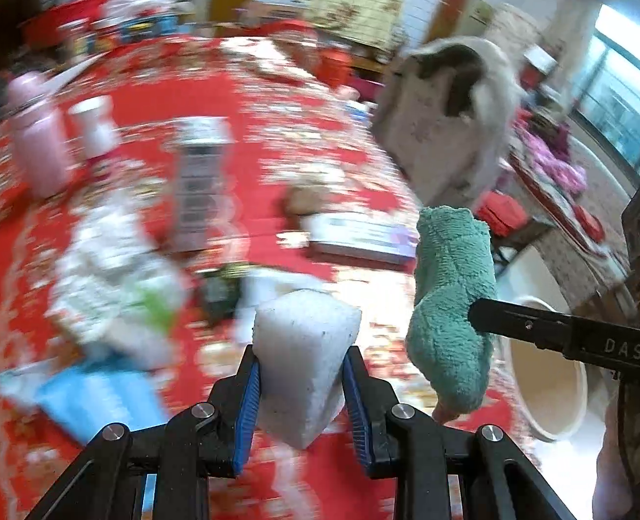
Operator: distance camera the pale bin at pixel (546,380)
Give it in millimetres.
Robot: Maybe 467 millimetres.
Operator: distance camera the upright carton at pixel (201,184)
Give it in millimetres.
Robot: Maybe 218 millimetres.
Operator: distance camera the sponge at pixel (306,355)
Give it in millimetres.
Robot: Maybe 94 millimetres.
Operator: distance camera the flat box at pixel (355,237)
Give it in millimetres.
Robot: Maybe 313 millimetres.
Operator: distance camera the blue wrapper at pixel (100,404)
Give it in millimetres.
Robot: Maybe 150 millimetres.
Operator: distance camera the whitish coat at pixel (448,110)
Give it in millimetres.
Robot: Maybe 682 millimetres.
